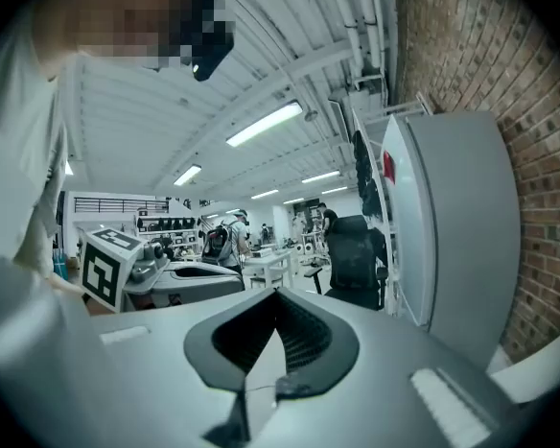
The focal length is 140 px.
**Question:** distance from camera to the surface at 289,258 in cm? Reply in plain English.
**Answer:** It's about 203 centimetres away.

**Question:** From the camera, how far is the surface at 341,104 in cm? Reply in plain English.
**Answer:** About 146 centimetres.

**Question:** Tell me the distance between the surface at 289,258 and the surface at 187,153. Give it in cm. Reply in plain English.
**Answer:** Roughly 253 centimetres.

